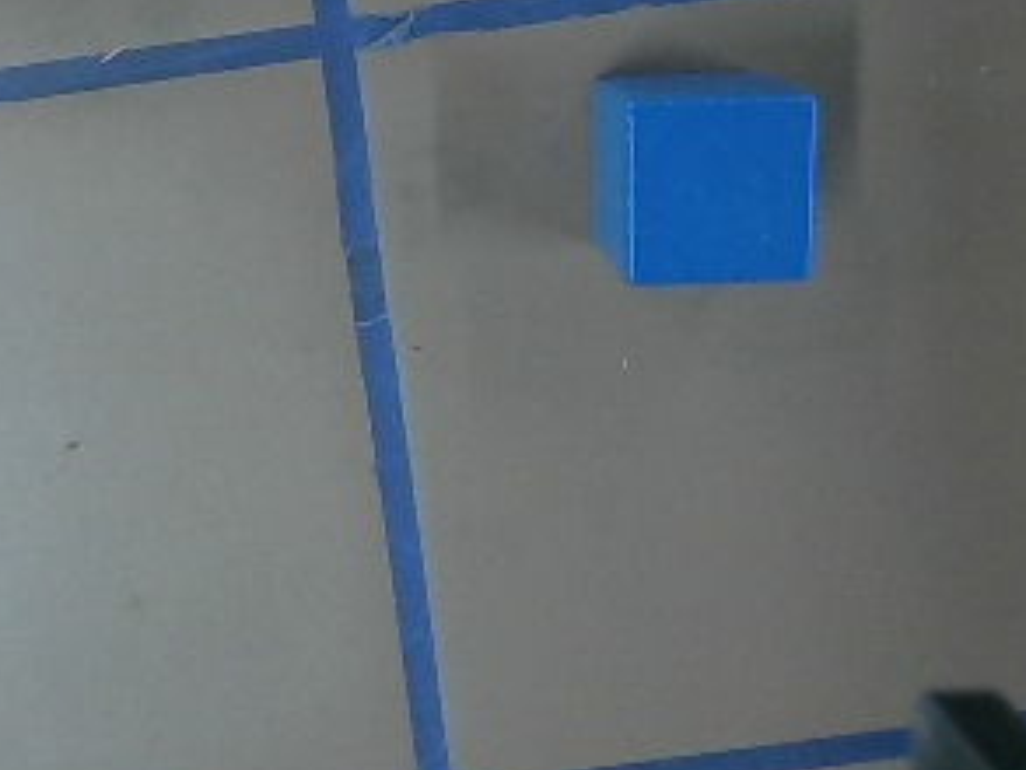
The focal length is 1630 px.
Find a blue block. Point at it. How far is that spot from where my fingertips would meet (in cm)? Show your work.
Where the fingertips would meet: pixel (407, 736), depth ≈ 16.0 cm
Blue block: pixel (705, 159), depth ≈ 41.8 cm
Forward = object depth − fingertip depth = 41.8 − 16.0 = 25.8 cm
Right of the fingertips ≈ 9.5 cm
Down from the fingertips ≈ -5.5 cm
Straight-line distance = √(forward² + right² + down²) = √(25.8² + 9.5² + (-5.5)²) = 28.0 cm
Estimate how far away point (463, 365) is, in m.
0.48
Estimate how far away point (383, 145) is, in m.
0.47
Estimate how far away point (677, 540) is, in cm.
48.6
